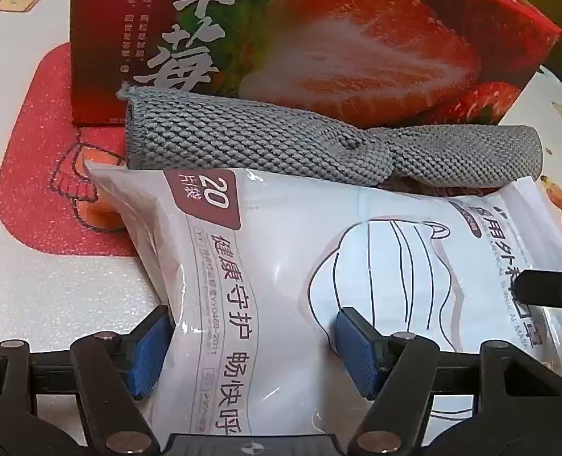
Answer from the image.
1. The spot at pixel <219, 121> — depth? Report lengths in metres.
0.178 meters.
2. I want the one farther from the camera, the spot at pixel <457, 246> or the spot at pixel <198, 421>.
The spot at pixel <457, 246>.
3. Tell me the distance from the viewpoint to the spot at pixel <277, 101>. Report lengths in metres.
0.228 meters.
4. Report the depth value at the spot at pixel <354, 269>. Report lengths in metres.
0.164 meters.
5. Estimate the distance from the camera to the spot at pixel <136, 273>. Report lengths in metres.
0.172 meters.
6. What's the distance to the spot at pixel <163, 143> from the camera position? Report lengths in metres.
0.169 meters.
7. Kindly provide the distance between the spot at pixel <163, 143> and the spot at pixel <198, 421>. Report lengths in metres.
0.109 meters.
